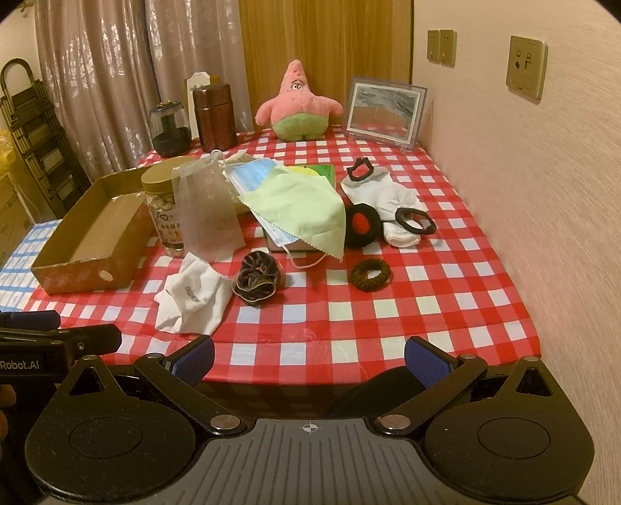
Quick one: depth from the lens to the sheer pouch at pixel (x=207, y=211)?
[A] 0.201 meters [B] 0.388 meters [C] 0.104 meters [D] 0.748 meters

[B]

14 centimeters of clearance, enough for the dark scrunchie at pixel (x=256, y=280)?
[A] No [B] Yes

[B]

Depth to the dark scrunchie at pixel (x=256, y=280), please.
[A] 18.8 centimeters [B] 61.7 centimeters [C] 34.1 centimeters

[C]

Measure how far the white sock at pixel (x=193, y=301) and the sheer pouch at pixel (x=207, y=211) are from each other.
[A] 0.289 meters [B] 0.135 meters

[B]

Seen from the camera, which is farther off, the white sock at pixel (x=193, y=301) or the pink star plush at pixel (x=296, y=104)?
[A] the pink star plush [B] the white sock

[A]

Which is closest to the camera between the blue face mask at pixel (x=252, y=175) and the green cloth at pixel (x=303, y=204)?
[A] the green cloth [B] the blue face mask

[A]

